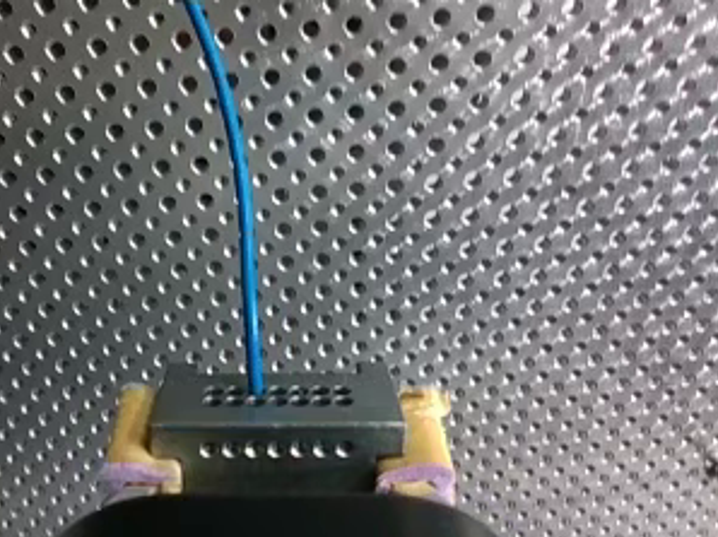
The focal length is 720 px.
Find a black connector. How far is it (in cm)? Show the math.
Position in the image: (275, 410)
Edges: (150, 428), (401, 428)
Apparent size = 401 − 150 = 251 px
Real size ≈ 3.9 cm
Distance from the camera = focal length × real size / apparent size = 720 × 3.9 / 251 = 11.2 cm
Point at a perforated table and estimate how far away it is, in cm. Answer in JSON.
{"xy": [538, 242], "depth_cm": 39.6}
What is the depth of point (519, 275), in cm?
40.6
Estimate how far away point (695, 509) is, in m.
0.502
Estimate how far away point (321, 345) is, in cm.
43.3
